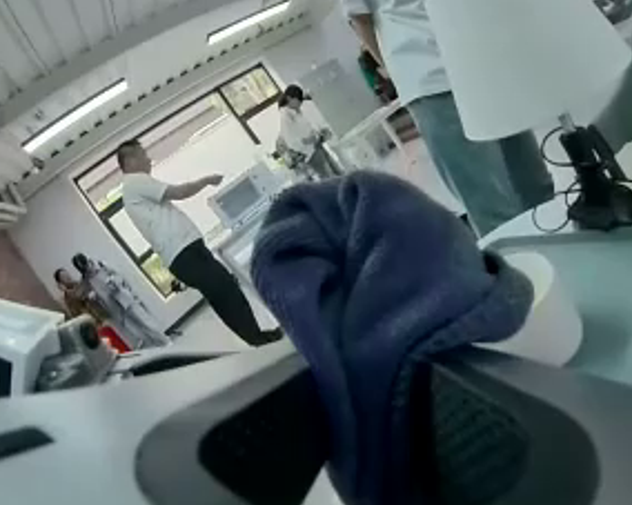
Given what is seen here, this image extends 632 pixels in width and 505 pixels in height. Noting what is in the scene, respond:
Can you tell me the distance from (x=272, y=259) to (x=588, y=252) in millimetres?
418

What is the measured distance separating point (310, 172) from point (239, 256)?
1408mm

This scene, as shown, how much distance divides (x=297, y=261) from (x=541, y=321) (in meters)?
0.251

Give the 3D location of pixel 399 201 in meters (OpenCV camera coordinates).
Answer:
(0.025, -0.015, 0.096)

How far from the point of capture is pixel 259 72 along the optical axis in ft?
13.809

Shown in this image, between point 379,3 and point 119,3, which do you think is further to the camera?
point 119,3

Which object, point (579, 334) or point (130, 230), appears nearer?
point (579, 334)

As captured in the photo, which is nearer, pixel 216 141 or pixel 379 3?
pixel 379 3

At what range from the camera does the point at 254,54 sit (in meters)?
4.148

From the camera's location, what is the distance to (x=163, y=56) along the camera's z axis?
3.227 metres

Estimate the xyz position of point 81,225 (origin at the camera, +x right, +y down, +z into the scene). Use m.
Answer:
(-2.982, -0.210, 3.950)

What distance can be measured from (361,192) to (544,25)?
0.277m

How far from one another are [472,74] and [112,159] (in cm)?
478.7

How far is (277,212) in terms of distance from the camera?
0.342 ft

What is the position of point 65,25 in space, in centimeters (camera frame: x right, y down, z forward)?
(-203.5, -160.1, 195.9)

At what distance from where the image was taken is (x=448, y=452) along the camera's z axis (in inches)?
3.48

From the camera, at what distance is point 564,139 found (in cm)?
31.8

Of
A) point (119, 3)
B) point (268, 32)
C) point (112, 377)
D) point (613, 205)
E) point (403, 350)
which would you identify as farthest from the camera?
point (268, 32)

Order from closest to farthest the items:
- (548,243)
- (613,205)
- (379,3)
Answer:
(613,205) < (548,243) < (379,3)

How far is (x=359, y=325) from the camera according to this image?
0.308ft

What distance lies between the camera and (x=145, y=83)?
362.1 centimetres

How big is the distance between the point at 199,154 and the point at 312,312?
4.578 meters

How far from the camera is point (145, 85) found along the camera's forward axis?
3.654m
